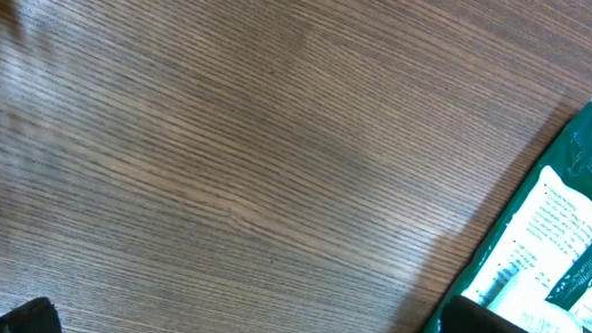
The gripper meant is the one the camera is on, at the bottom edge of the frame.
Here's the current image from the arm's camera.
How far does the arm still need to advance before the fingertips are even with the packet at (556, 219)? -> approximately 4.0 inches
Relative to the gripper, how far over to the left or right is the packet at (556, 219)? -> 6.5 inches to the right
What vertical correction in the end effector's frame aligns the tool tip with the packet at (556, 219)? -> 1.2 inches down
